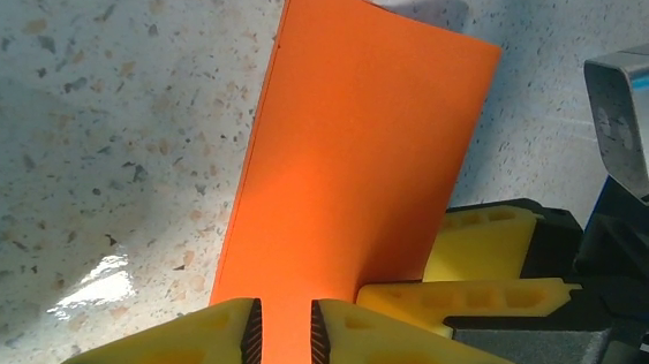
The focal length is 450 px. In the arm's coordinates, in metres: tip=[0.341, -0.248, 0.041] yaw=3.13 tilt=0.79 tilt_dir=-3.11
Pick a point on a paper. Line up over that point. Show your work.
Paper: pixel (361, 144)
Where the gripper would land: (201, 254)
Gap right in the image ≈ 0.055 m
Gap up in the image ≈ 0.016 m
Image right, in the arm's axes = (cos(yaw), sin(yaw)) = (cos(3.13), sin(3.13)) = (-1.000, 0.012)
Image up, in the arm's axes = (-sin(yaw), cos(yaw)) = (-0.012, -1.000)
Move = gap right × image right + gap up × image up = 0.055 × (-1.000, 0.012) + 0.016 × (-0.012, -1.000) = (-0.055, -0.015) m
New position = tip + move = (0.341, -0.248) + (-0.055, -0.015) = (0.286, -0.263) m
Length of the move = √((-0.055)² + (-0.015)²) = 0.057 m
Lined up before the move (within 0.02 m)? 0.057 ≥ 0.02, so no
